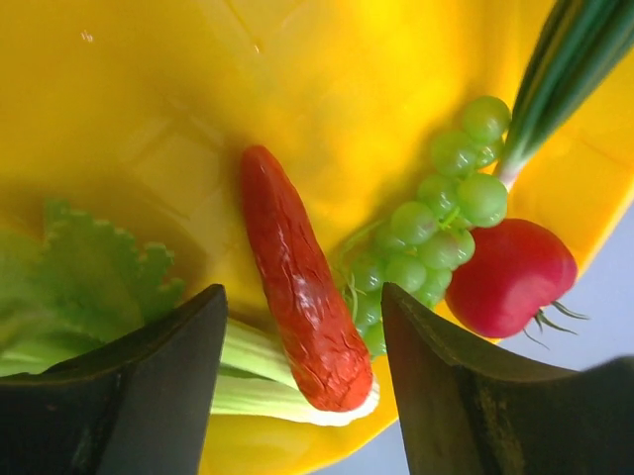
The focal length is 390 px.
Checking the spot at pixel column 188, row 251 against the spot at pixel column 411, row 311, the one with less depth is the spot at pixel column 411, row 311.
Along the camera's viewing axis, the spot at pixel column 285, row 421 is 266mm out.
The spot at pixel column 483, row 279 has a depth from the camera of 238mm.
From the viewpoint of this photo, the spot at pixel column 215, row 30 is 89mm away.
Measured from the camera, the closer of the spot at pixel column 222, row 134 and the spot at pixel column 226, row 19 is the spot at pixel column 226, row 19.
The estimated distance from the spot at pixel column 411, row 311 to the spot at pixel column 222, row 134 is 73mm.
